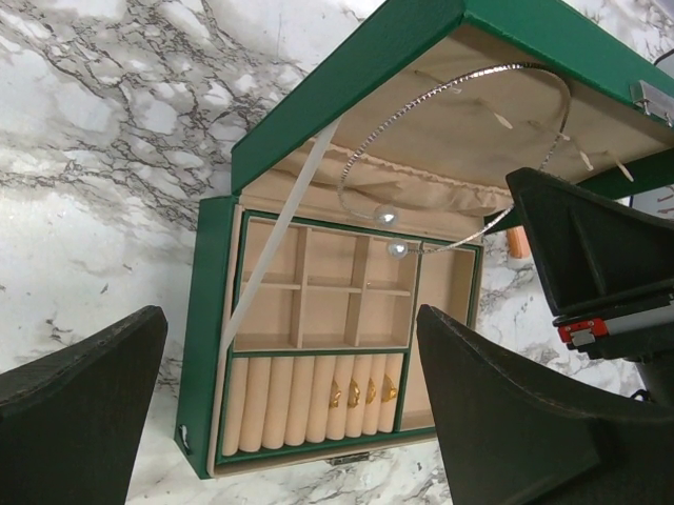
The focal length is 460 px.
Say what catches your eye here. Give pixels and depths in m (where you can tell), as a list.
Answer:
- box [209,317]: 0.275 m
- necklace [451,88]
- white ribbon stay [282,220]: 0.216 m
- small orange cylinder [516,243]

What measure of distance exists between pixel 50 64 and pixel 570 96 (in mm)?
278

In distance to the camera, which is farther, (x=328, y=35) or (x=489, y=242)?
(x=489, y=242)

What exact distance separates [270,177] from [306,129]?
0.08 m

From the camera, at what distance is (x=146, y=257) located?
294 millimetres

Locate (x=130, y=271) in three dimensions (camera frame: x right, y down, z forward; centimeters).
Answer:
(-13.4, 1.3, 28.8)

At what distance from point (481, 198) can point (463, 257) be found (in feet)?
0.24

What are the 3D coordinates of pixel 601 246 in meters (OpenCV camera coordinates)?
(0.129, -0.003, 0.228)

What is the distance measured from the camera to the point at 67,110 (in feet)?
0.86

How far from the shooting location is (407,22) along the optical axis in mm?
152

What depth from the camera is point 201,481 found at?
32.4 cm

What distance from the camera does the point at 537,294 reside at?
0.55 meters

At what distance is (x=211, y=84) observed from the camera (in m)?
0.31

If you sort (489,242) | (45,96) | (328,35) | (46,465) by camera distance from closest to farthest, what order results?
(46,465) → (45,96) → (328,35) → (489,242)

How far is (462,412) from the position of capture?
108 millimetres

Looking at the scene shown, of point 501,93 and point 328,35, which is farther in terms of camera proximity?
point 328,35

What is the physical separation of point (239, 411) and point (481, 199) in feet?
0.72

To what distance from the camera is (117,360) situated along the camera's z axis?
0.349 ft
